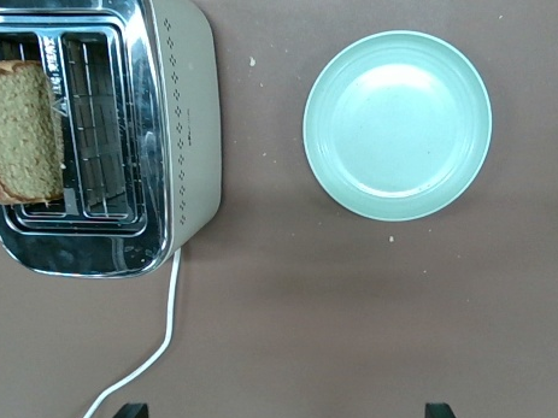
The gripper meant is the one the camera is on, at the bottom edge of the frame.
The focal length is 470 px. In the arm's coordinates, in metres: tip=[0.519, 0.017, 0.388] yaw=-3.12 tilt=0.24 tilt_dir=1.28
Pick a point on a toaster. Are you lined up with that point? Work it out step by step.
Toaster: pixel (123, 47)
Spot straight below the gripper: (334, 186)
Offset right in the picture ~ -0.144 m
Offset up in the picture ~ 0.137 m
Picture right, in the arm's axes = (cos(yaw), sin(yaw)) = (cos(-3.12), sin(-3.12)) = (-1.000, -0.022)
Picture up, in the arm's axes = (-sin(yaw), cos(yaw)) = (0.022, -1.000)
Move = offset right * picture right + offset up * picture up = -0.144 * (-1.000, -0.022) + 0.137 * (0.022, -1.000) = (0.147, -0.134) m
Goal = tip + move = (0.519, 0.017) + (0.147, -0.134) = (0.666, -0.117) m
Distance to move = sqrt(0.147**2 + (-0.134)**2) = 0.199 m
Lined up (within 0.02 m)? 0.199 >= 0.02, so no
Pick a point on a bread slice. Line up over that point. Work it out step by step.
Bread slice: pixel (7, 125)
Spot straight below the gripper: (334, 186)
Offset right in the picture ~ -0.226 m
Offset up in the picture ~ 0.086 m
Picture right, in the arm's axes = (cos(yaw), sin(yaw)) = (cos(-3.12), sin(-3.12)) = (-1.000, -0.022)
Picture up, in the arm's axes = (-sin(yaw), cos(yaw)) = (0.022, -1.000)
Move = offset right * picture right + offset up * picture up = -0.226 * (-1.000, -0.022) + 0.086 * (0.022, -1.000) = (0.228, -0.081) m
Goal = tip + move = (0.519, 0.017) + (0.228, -0.081) = (0.747, -0.064) m
Distance to move = sqrt(0.228**2 + (-0.081)**2) = 0.242 m
Lined up before moving (within 0.02 m)? 0.242 >= 0.02, so no
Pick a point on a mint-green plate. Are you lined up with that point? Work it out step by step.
Mint-green plate: pixel (399, 110)
Spot straight below the gripper: (334, 186)
Offset right in the picture ~ 0.071 m
Offset up in the picture ~ 0.080 m
Picture right, in the arm's axes = (cos(yaw), sin(yaw)) = (cos(-3.12), sin(-3.12)) = (-1.000, -0.022)
Picture up, in the arm's axes = (-sin(yaw), cos(yaw)) = (0.022, -1.000)
Move = offset right * picture right + offset up * picture up = 0.071 * (-1.000, -0.022) + 0.080 * (0.022, -1.000) = (-0.069, -0.082) m
Goal = tip + move = (0.519, 0.017) + (-0.069, -0.082) = (0.450, -0.065) m
Distance to move = sqrt((-0.069)**2 + (-0.082)**2) = 0.107 m
Lined up (within 0.02 m)? 0.107 >= 0.02, so no
